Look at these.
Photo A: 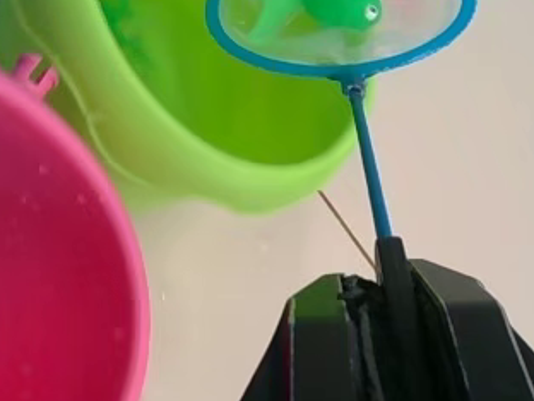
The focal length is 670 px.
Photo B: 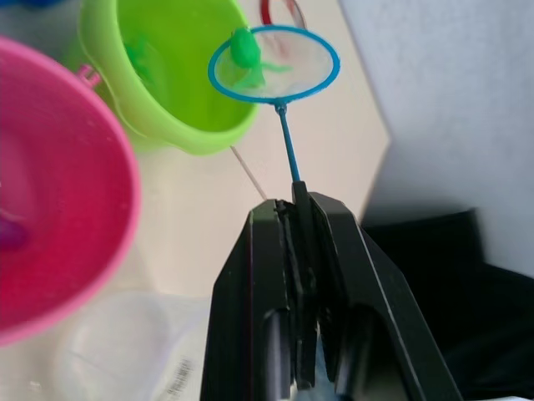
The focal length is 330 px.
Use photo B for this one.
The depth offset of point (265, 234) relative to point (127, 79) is -96 millimeters.
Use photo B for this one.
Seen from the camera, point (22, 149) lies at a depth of 180 millimeters.
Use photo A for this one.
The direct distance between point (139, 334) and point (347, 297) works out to 98 millimeters.
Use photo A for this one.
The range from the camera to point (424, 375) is 70 millimeters.
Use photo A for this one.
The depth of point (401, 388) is 69 millimeters.
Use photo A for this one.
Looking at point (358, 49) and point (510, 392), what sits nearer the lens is point (510, 392).
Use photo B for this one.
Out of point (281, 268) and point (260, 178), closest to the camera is point (281, 268).
